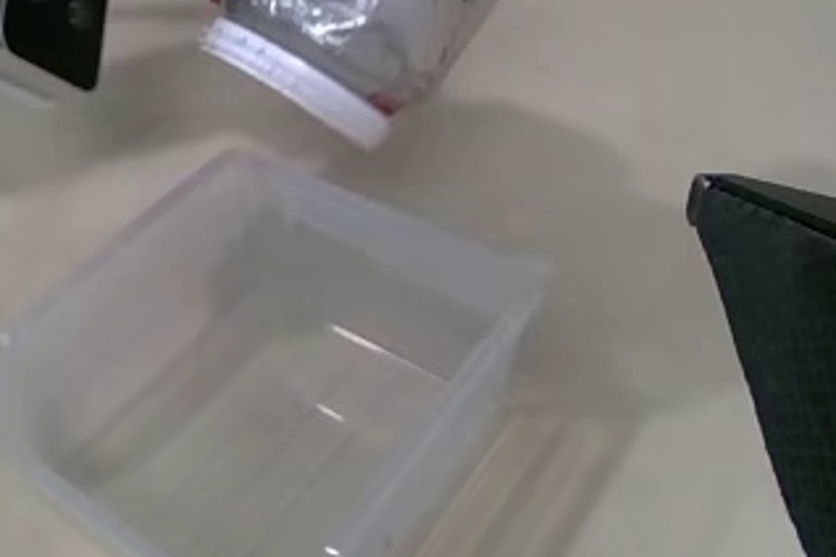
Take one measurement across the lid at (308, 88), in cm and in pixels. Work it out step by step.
True span ≈ 4.4 cm
Edge pixels: (211, 29), (384, 134)
Span in the image = sqrt((384 - 211)^2 + (134 - 29)^2) = 202 px
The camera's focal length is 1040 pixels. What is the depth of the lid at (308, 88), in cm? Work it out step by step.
Depth = focal length * true span / span in the image = 1040 * 4.4 / 202 = 22.7 cm
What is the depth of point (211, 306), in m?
0.316
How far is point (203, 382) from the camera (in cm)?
29.9
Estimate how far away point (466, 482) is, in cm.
26.4
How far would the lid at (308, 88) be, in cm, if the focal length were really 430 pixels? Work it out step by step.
Depth = focal length * true span / span in the image = 430 * 4.4 / 202 = 9.4 cm
